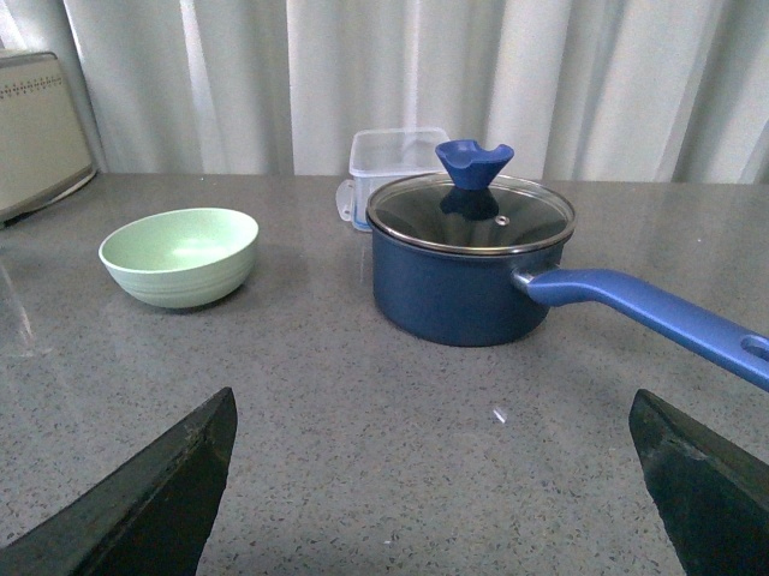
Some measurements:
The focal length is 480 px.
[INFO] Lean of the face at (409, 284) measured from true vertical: 3°
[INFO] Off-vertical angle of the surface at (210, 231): 20°
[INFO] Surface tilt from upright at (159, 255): 31°
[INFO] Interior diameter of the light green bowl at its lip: 0.127 metres
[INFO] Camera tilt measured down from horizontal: 31°
